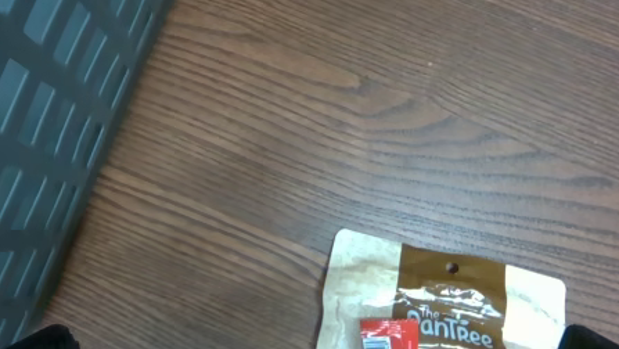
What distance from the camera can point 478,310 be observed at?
273 mm

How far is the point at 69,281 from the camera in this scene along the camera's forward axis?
0.286 m

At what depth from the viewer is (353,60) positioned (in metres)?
0.315

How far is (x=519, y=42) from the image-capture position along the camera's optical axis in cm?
32.2

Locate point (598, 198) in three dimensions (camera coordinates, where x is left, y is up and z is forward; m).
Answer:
(-0.199, -0.017, 0.305)

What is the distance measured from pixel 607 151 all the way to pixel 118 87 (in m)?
0.326

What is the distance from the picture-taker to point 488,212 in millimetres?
301

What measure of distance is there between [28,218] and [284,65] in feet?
0.594

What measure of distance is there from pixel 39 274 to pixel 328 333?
0.173 m

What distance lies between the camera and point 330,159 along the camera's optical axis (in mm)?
304

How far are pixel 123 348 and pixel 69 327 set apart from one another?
37 mm

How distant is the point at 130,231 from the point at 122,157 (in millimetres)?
50

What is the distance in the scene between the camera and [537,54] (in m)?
0.321

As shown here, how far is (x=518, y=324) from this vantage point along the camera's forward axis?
10.77 inches

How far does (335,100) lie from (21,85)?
0.618 ft

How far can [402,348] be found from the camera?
0.255 m

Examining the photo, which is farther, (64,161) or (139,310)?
(139,310)

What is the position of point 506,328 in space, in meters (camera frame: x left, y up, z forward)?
(-0.121, -0.095, 0.271)

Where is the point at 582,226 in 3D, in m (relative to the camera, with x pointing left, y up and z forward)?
(-0.185, -0.035, 0.302)

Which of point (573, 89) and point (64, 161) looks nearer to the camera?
point (64, 161)

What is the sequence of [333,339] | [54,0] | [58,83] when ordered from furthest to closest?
[333,339], [58,83], [54,0]

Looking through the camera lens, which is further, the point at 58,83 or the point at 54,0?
the point at 58,83

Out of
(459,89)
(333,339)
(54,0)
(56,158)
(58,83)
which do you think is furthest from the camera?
(459,89)
